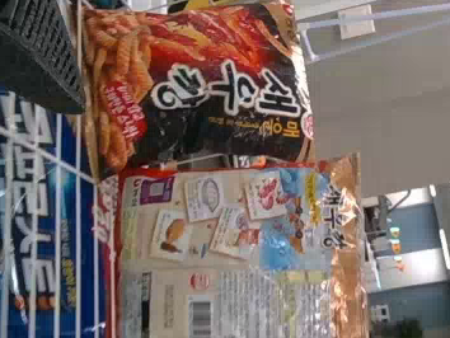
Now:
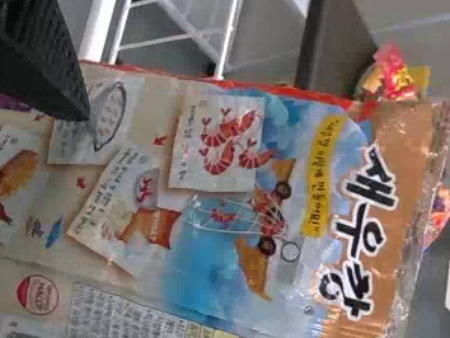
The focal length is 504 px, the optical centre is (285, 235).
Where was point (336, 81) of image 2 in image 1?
hidden
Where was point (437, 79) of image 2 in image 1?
hidden
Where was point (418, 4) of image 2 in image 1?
hidden
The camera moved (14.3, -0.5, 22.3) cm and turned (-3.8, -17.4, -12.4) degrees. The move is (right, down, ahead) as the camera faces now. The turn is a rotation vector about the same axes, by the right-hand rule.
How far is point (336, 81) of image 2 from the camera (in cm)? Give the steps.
In image 1: hidden, so can't triangulate
Depth by eye ~ 101.0 cm
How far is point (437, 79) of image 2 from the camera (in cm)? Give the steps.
In image 1: hidden, so can't triangulate
Depth by eye ~ 137.8 cm
